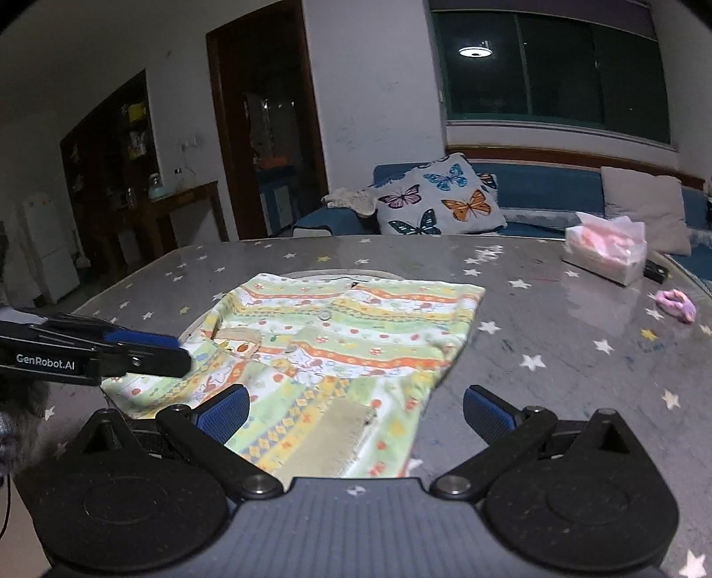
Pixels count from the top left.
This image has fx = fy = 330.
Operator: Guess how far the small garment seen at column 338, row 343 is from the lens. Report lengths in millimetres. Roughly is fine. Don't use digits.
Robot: three hundred thirty-three millimetres
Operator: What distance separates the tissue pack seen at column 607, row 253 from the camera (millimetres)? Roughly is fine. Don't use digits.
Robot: three hundred fifty-seven millimetres
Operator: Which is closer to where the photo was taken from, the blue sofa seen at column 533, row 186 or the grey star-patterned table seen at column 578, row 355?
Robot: the grey star-patterned table
